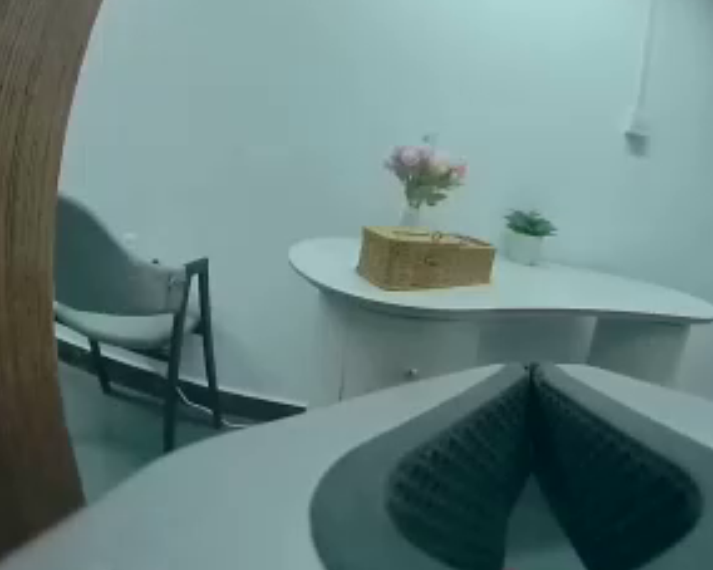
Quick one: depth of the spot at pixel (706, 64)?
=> 1037 mm.
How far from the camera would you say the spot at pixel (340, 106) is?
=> 1360 mm.
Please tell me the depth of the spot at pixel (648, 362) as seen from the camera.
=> 944 mm.
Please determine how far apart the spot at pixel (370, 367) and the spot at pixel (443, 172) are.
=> 598 mm.
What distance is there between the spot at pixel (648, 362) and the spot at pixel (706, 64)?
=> 1474 mm.
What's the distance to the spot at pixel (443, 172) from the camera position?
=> 1109 mm.
